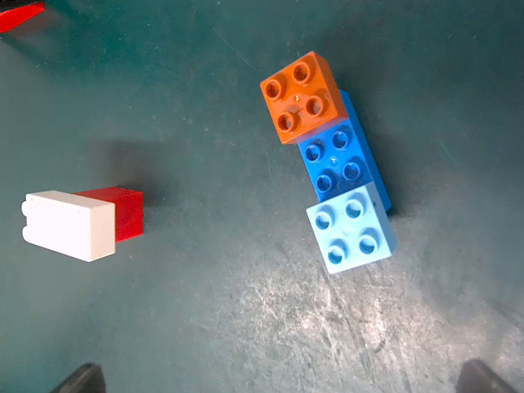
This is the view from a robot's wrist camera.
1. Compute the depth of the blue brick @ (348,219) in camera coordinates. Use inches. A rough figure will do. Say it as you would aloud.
Seven inches
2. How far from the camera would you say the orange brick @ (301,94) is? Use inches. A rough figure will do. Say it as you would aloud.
Seven inches
